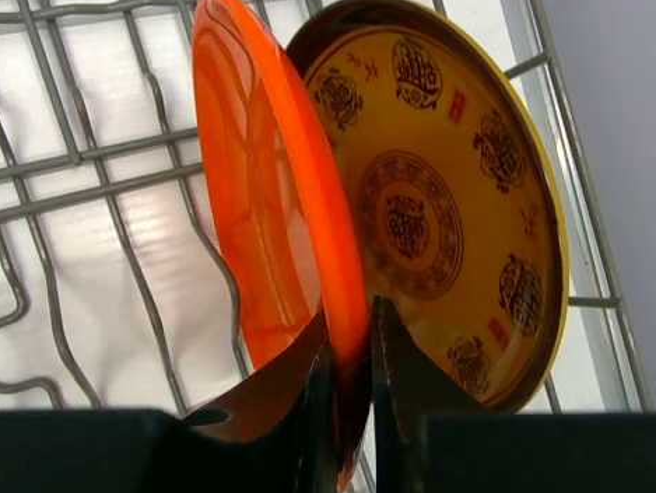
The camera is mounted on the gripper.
> Tell which is farther away: point (553, 67) or point (410, 90).
It would be point (553, 67).
> What distance is point (459, 237) from the camera at, in inches?
About 7.0 inches.
> distance from camera to point (502, 196), in inches?
I'd estimate 6.1 inches.
> Distance of point (290, 392) relative to point (453, 366), in inches?
Roughly 1.1 inches.
> How far is the brown plate at pixel (446, 206) located from point (502, 196), in inches?
~1.0 inches
> Compute the norm of the vector from point (459, 237) to point (321, 63). In inches, please.
Around 3.1 inches.
> What's the distance between point (410, 90) and point (553, 67), in inches?
Around 2.7 inches, point to point.
> Find which of the brown plate at pixel (446, 206) and point (453, 366) lies farther from the camera.
That's the brown plate at pixel (446, 206).
